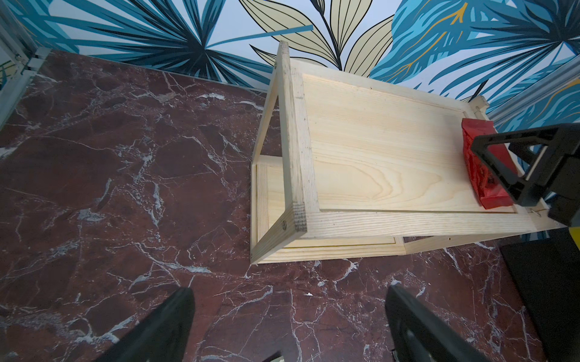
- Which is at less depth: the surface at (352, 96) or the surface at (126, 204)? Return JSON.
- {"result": "surface at (352, 96)"}
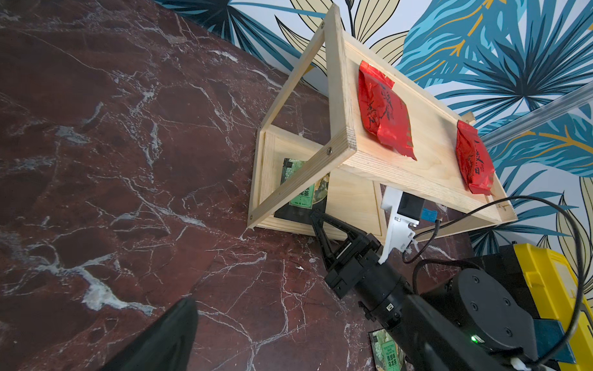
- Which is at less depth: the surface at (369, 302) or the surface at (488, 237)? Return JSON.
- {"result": "surface at (369, 302)"}
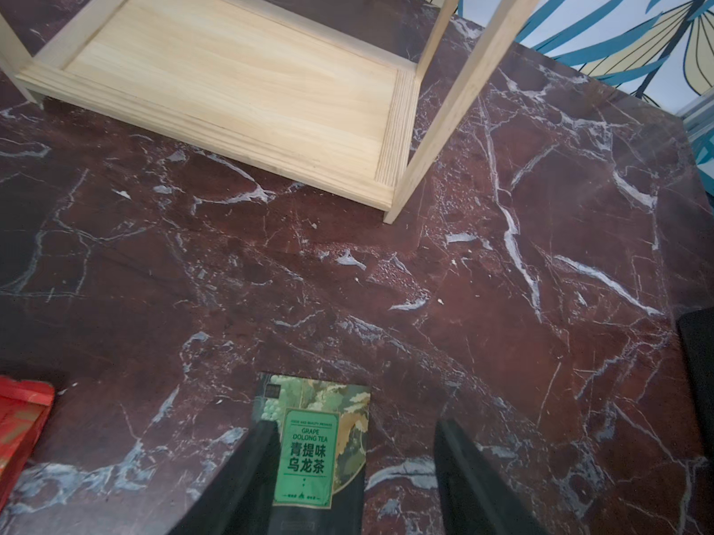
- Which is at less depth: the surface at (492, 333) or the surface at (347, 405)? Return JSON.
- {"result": "surface at (347, 405)"}
